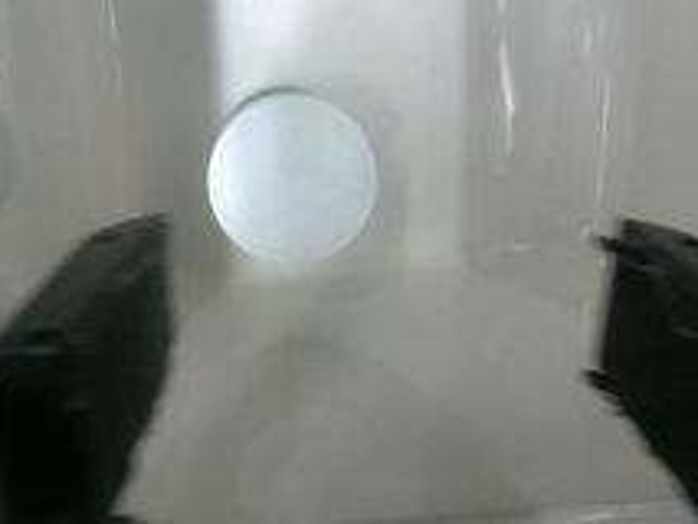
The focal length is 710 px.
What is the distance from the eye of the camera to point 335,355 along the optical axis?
0.582 ft

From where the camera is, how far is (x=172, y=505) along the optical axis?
119 millimetres

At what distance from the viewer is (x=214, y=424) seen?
5.78 inches

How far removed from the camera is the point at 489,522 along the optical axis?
0.116 m

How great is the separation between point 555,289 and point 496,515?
10.9 centimetres

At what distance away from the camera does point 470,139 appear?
22.6 cm

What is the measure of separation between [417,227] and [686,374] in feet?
0.486

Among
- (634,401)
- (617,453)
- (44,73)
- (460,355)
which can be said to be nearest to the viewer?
(634,401)

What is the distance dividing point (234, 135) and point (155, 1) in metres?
0.072

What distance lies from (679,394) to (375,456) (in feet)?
0.202

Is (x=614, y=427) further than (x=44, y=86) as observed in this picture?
No

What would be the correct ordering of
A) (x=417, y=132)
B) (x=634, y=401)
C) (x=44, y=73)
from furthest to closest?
1. (x=417, y=132)
2. (x=44, y=73)
3. (x=634, y=401)

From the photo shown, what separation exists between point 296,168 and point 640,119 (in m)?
0.122

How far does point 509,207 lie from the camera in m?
0.233

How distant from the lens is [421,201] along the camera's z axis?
0.753 ft

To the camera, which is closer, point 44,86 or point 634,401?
point 634,401

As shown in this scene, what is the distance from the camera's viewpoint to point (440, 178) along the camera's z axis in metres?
0.228

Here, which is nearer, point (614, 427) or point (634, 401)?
point (634, 401)

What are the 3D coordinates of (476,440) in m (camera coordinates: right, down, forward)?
(0.024, 0.034, 0.139)

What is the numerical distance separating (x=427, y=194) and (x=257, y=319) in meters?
0.069

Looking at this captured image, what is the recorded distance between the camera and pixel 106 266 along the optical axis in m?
0.089

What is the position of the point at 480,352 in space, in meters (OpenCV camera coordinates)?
(0.032, 0.022, 0.178)

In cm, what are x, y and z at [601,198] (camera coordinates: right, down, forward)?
(8.2, -2.1, 23.4)
